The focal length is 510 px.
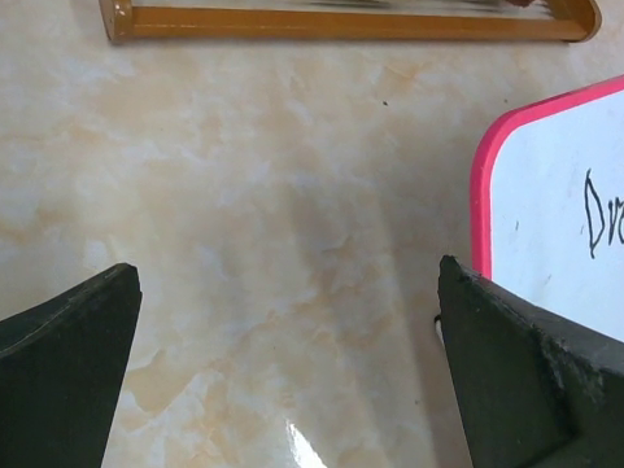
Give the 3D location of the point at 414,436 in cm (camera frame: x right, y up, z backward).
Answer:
(6.4, -12.7, -32.9)

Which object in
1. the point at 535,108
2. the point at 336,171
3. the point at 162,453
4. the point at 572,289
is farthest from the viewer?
the point at 336,171

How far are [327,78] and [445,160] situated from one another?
0.382 feet

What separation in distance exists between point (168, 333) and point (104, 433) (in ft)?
0.539

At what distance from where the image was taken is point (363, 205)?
369 millimetres

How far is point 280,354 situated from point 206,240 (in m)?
0.082

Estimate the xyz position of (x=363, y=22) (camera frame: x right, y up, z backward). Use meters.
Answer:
(0.041, 0.169, -0.400)

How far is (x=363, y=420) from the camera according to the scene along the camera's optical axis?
12.50 inches

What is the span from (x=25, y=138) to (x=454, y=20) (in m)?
0.369

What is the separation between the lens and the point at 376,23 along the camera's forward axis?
406 mm

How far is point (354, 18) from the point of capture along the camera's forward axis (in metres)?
0.396

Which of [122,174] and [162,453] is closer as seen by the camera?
[162,453]

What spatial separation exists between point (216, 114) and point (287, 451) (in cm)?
21.7

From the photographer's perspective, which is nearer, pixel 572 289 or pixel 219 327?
pixel 572 289

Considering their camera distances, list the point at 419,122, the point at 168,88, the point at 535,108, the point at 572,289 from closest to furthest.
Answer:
the point at 535,108
the point at 572,289
the point at 168,88
the point at 419,122

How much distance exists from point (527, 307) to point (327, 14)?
0.329 m

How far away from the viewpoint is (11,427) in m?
0.080

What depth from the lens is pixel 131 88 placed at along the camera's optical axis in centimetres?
32.0

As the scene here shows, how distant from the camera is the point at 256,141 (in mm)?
348

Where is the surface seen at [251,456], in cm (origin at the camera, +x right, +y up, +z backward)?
(-3.4, -12.3, -28.2)

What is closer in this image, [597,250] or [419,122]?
[597,250]

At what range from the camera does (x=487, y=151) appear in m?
0.184

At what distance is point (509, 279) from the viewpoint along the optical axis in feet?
0.688
